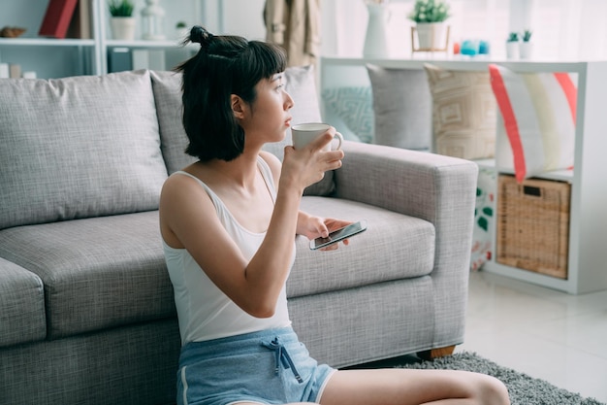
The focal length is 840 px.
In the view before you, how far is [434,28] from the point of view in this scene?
3920 millimetres

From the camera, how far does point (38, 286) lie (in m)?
1.81

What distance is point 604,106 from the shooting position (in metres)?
3.11

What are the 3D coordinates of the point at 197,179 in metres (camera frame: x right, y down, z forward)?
(-0.21, -0.05, 1.64)

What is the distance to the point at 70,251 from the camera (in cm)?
198

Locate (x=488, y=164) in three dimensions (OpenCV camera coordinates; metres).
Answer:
(0.79, -0.16, 3.57)

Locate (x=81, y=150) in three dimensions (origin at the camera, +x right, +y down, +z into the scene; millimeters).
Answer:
(-624, -147, 2352)

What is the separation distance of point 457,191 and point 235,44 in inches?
41.6

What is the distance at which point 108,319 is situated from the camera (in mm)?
1909

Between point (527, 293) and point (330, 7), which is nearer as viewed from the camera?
point (527, 293)

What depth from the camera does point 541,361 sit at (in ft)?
8.18

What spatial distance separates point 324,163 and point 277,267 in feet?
0.71

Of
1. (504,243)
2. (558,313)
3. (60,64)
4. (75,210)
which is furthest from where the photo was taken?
(60,64)

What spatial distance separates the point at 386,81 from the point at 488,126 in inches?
21.3

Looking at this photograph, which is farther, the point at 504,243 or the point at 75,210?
the point at 504,243

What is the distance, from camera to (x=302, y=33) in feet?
14.9

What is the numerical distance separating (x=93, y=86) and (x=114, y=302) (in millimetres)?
813

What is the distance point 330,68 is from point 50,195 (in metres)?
2.38

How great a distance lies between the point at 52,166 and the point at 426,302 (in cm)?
112

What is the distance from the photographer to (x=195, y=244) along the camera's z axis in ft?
5.09

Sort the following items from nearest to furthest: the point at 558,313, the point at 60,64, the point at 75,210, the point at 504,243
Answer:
the point at 75,210, the point at 558,313, the point at 504,243, the point at 60,64

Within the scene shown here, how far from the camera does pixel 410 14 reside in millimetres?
4043

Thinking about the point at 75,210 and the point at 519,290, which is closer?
the point at 75,210
